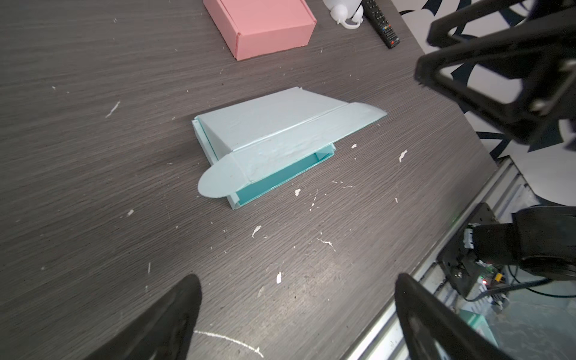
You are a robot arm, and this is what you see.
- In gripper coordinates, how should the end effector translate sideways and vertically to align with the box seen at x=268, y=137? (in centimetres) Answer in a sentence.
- To line the gripper up with the box seen at x=268, y=137 in its own frame, it should move 2.1 cm left and 3.6 cm up.
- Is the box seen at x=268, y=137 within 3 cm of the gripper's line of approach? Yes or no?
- no
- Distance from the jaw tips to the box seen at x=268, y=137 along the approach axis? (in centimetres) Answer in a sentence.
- The forward distance from the fingertips along the gripper's axis to the box seen at x=268, y=137 is 10.3 cm.
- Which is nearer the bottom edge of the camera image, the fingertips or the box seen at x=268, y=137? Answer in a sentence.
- The fingertips are nearer the bottom of the camera image than the box seen at x=268, y=137.
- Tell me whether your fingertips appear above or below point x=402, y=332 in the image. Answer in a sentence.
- In the image, the fingertips are above point x=402, y=332.
